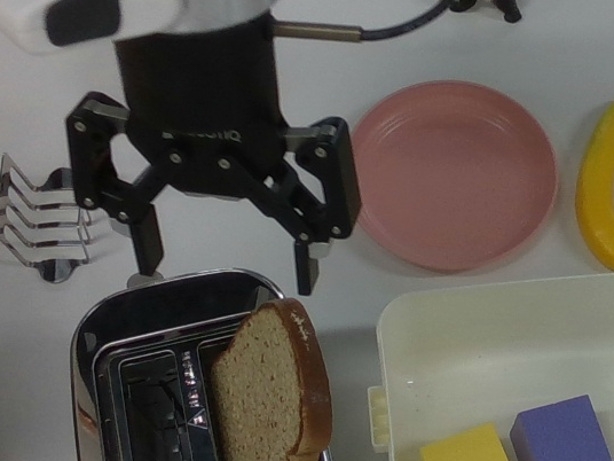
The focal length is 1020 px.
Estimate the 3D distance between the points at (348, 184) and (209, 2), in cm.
13.2
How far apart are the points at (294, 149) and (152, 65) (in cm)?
8.4
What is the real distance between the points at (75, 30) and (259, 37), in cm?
8.5
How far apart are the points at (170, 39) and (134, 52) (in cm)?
1.7
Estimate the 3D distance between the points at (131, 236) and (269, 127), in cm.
12.0
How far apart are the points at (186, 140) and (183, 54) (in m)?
0.069
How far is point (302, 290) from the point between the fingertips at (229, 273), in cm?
4.8
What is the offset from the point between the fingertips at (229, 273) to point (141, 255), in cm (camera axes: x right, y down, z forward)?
-4.7, -1.0, -1.2
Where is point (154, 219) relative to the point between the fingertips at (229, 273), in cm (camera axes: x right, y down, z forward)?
-4.2, -3.0, -0.5
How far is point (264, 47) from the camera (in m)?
0.479
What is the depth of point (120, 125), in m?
0.523
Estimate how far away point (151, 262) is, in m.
0.578
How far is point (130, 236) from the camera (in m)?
0.567
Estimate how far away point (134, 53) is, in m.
0.459
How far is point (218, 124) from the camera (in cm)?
47.9
